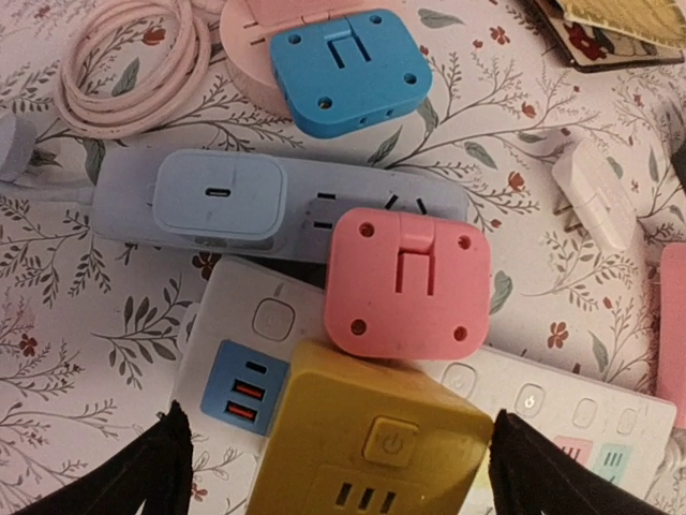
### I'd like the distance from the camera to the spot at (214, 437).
13.3 cm

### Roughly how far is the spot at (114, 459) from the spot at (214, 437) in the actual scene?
7.7 cm

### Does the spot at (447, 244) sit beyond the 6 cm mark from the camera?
yep

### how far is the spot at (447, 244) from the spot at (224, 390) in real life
10.6 cm

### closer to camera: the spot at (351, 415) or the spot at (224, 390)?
the spot at (351, 415)

